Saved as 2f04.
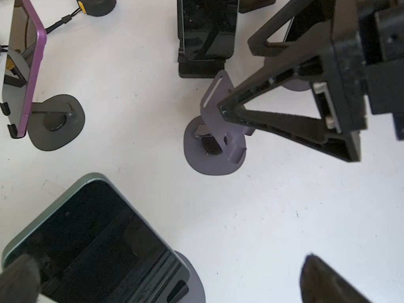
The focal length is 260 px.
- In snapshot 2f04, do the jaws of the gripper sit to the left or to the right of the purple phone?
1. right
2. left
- 1. right
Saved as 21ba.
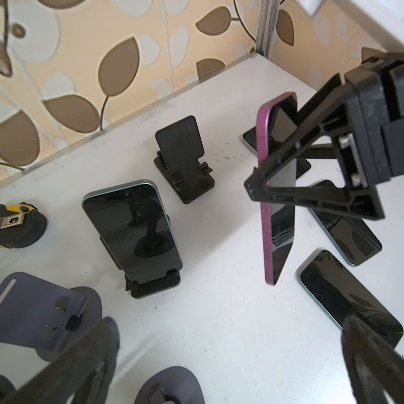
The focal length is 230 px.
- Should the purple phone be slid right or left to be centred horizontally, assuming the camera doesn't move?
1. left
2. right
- 1. left
